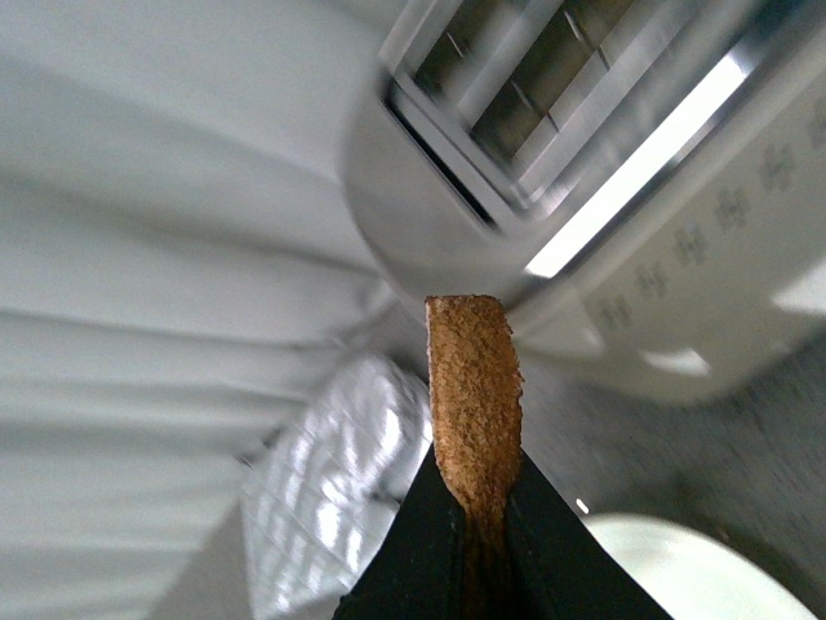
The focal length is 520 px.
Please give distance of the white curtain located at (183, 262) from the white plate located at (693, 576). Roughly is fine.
36cm
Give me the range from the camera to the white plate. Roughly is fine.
23cm
